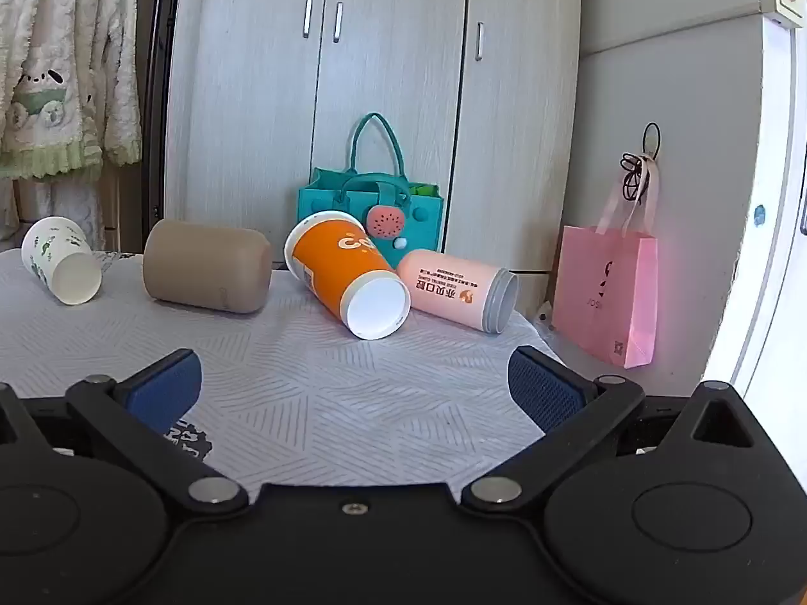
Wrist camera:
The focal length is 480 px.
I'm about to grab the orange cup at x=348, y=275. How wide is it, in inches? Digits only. 2.7
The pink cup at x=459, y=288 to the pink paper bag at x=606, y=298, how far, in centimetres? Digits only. 65.4
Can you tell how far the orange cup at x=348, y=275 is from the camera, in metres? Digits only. 0.398
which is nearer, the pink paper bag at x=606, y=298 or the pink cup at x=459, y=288 pink cup
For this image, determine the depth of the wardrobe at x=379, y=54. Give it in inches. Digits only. 42.4
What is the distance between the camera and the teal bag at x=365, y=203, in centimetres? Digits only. 96.0
